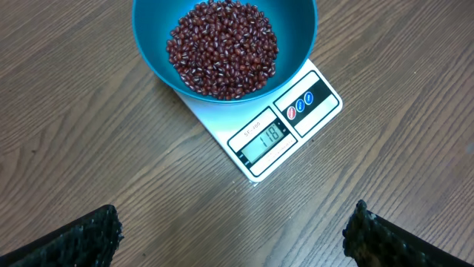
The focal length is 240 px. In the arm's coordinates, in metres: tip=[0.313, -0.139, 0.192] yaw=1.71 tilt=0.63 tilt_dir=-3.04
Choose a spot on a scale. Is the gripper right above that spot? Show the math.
Scale: pixel (278, 137)
Going straight down, the gripper lands at: (231, 191)
Error right in the image ≈ 0.054 m
Error up in the image ≈ 0.063 m
Image right, in the arm's axes = (cos(yaw), sin(yaw)) = (cos(1.71), sin(1.71)) = (-0.139, 0.990)
Image up, in the arm's axes = (-sin(yaw), cos(yaw)) = (-0.990, -0.139)
Move = error right * image right + error up * image up = 0.054 * (-0.139, 0.990) + 0.063 * (-0.990, -0.139) = (-0.070, 0.045) m
Goal = tip + move = (0.313, -0.139) + (-0.070, 0.045) = (0.243, -0.094) m
Length of the move = sqrt((-0.070)^2 + 0.045^2) = 0.083 m
Lined up (within 0.02 m)? 0.083 >= 0.02, so no
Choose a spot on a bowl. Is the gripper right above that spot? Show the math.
Bowl: pixel (152, 41)
Going straight down, the gripper lands at: (231, 191)
Error right in the image ≈ -0.081 m
Error up in the image ≈ 0.148 m
Image right, in the arm's axes = (cos(yaw), sin(yaw)) = (cos(1.71), sin(1.71)) = (-0.139, 0.990)
Image up, in the arm's axes = (-sin(yaw), cos(yaw)) = (-0.990, -0.139)
Move = error right * image right + error up * image up = -0.081 * (-0.139, 0.990) + 0.148 * (-0.990, -0.139) = (-0.135, -0.101) m
Goal = tip + move = (0.313, -0.139) + (-0.135, -0.101) = (0.178, -0.240) m
Length of the move = sqrt((-0.135)^2 + (-0.101)^2) = 0.169 m
Lined up (within 0.02 m)? 0.169 >= 0.02, so no
